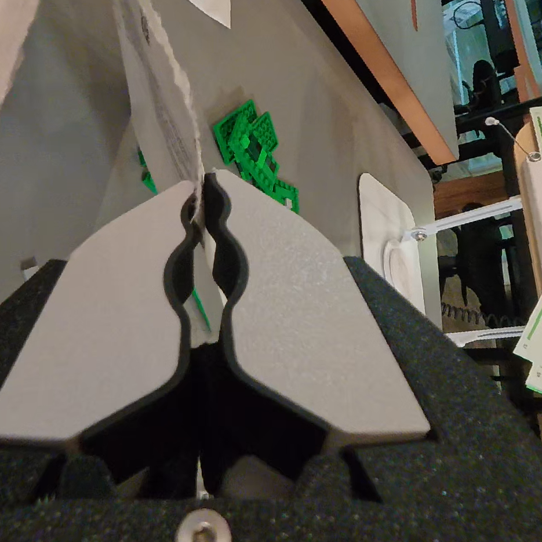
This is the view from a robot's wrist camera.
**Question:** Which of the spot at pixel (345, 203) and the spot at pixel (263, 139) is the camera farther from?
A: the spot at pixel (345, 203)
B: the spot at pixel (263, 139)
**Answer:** A

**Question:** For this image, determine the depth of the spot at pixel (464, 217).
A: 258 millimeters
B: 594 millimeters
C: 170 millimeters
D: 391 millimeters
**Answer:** B

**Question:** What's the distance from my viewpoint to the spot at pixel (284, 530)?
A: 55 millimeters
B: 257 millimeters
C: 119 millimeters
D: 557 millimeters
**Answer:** A

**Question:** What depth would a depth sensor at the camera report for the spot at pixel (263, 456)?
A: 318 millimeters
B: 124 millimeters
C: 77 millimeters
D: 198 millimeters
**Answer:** C

